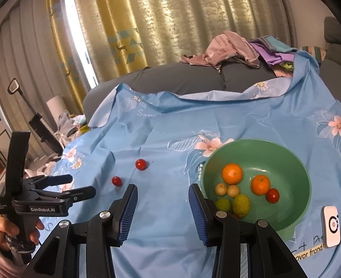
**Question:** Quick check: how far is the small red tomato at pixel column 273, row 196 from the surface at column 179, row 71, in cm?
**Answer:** Approx. 60.6cm

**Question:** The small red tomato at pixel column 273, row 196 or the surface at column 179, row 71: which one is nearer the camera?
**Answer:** The small red tomato at pixel column 273, row 196

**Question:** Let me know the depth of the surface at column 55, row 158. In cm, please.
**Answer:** Approx. 120.5cm

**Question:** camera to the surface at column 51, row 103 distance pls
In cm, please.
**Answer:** Approx. 88.5cm

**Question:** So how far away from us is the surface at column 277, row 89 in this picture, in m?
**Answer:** Approx. 0.455m

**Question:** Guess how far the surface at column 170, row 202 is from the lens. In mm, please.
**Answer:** Approx. 280mm

